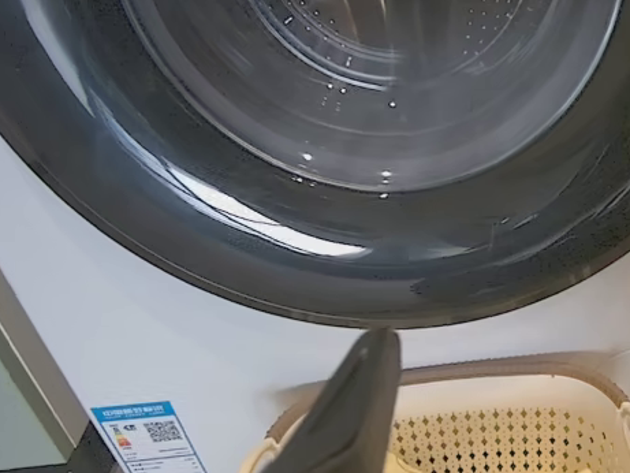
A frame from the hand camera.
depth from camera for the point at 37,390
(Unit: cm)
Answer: Around 65.5cm.
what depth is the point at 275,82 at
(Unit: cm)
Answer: Estimated at 48.6cm.
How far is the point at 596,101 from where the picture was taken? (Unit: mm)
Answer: Its depth is about 401mm.
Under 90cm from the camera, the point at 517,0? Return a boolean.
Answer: true
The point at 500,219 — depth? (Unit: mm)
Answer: 453mm, roughly.
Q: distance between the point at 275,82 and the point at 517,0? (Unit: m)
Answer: 0.172m or so.
